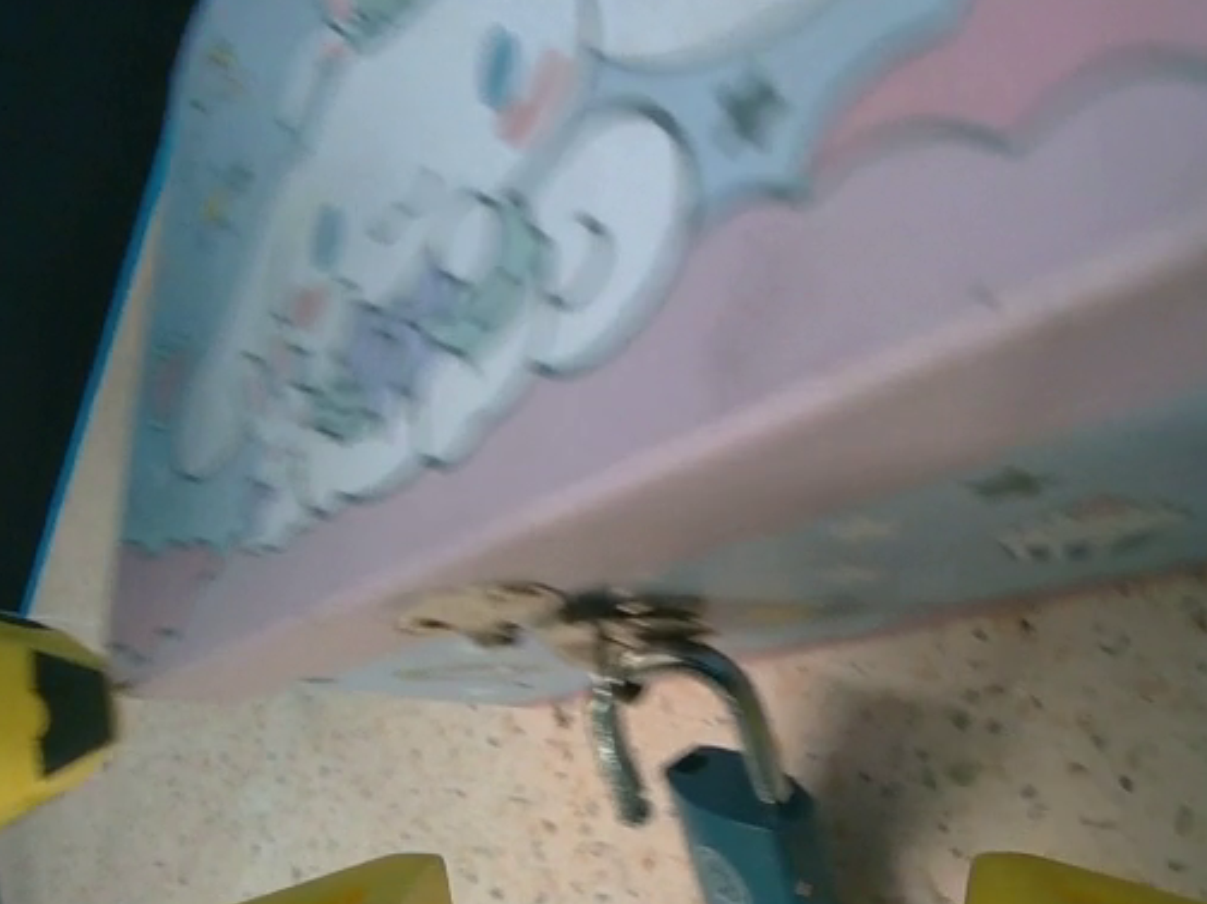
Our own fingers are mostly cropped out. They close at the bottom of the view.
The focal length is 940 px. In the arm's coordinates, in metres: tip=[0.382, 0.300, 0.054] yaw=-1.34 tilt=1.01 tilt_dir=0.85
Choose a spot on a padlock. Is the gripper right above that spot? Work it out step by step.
Padlock: pixel (749, 878)
Spot straight below the gripper: (926, 885)
Offset right in the image: about -0.013 m
Offset up in the image: about 0.001 m
Image right, in the arm's axes = (cos(yaw), sin(yaw)) = (cos(-1.34), sin(-1.34)) = (0.229, -0.973)
Image up, in the arm's axes = (-sin(yaw), cos(yaw)) = (0.973, 0.229)
Move = offset right * image right + offset up * image up = -0.013 * (0.229, -0.973) + 0.001 * (0.973, 0.229) = (-0.002, 0.013) m
Target = tip + move = (0.382, 0.300) + (-0.002, 0.013) = (0.380, 0.313) m
Distance to move = sqrt((-0.002)^2 + 0.013^2) = 0.013 m
Lined up (within 0.02 m)? 0.013 < 0.02, so yes
